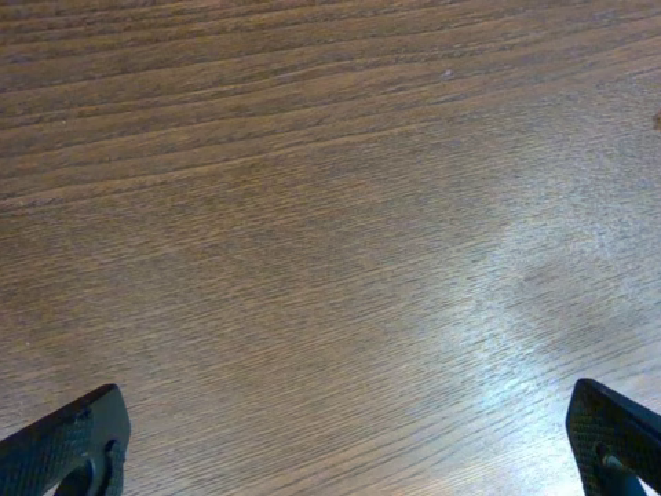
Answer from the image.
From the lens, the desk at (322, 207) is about 17 centimeters away.
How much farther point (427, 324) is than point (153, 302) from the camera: 3 centimeters.
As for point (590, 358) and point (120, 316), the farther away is point (590, 358).
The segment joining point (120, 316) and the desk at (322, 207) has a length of 8 centimeters.
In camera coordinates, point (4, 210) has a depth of 15 centimeters.
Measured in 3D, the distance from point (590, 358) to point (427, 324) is 10 centimeters.
